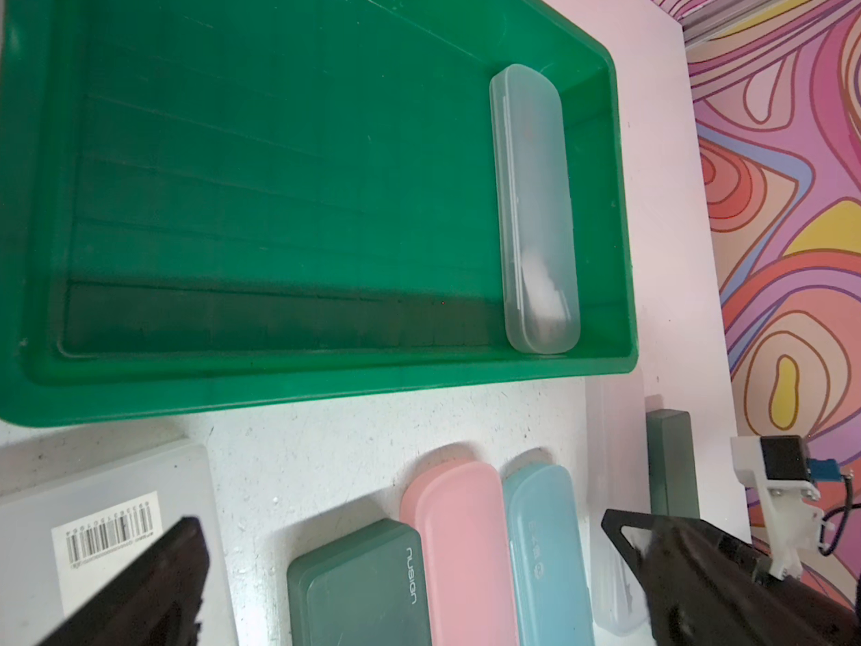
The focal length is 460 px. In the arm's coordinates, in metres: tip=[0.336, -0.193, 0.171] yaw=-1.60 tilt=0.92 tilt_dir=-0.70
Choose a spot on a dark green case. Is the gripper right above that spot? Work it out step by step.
Dark green case: at (361, 629)
Where the gripper would land: (212, 456)
Offset right in the picture ≈ 0.071 m
Offset up in the picture ≈ -0.080 m
Picture right, in the arm's axes = (cos(yaw), sin(yaw)) = (cos(-1.60), sin(-1.60)) = (-0.029, -1.000)
Picture up, in the arm's axes = (-sin(yaw), cos(yaw)) = (1.000, -0.029)
Move = offset right × picture right + offset up × picture up = 0.071 × (-0.029, -1.000) + (-0.080) × (1.000, -0.029) = (-0.082, -0.069) m
Goal = tip + move = (0.336, -0.193) + (-0.082, -0.069) = (0.254, -0.262) m
Length of the move = √((-0.082)² + (-0.069)²) = 0.107 m
Lined up (within 0.02 m)? 0.107 ≥ 0.02, so no
